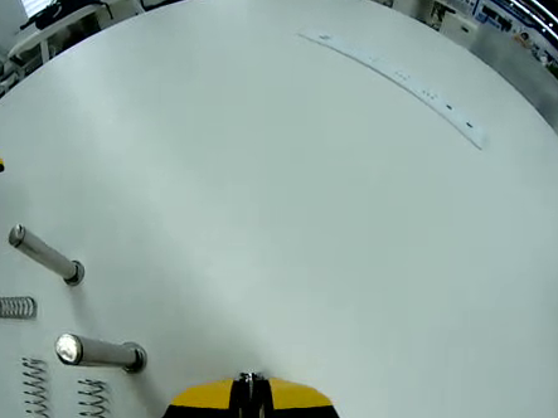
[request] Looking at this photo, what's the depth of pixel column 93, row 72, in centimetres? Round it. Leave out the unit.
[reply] 29
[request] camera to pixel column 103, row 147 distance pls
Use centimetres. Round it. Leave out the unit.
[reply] 20
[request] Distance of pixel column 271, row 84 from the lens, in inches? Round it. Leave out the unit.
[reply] 10
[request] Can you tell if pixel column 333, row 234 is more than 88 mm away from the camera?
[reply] Yes
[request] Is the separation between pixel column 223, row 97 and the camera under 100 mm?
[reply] No
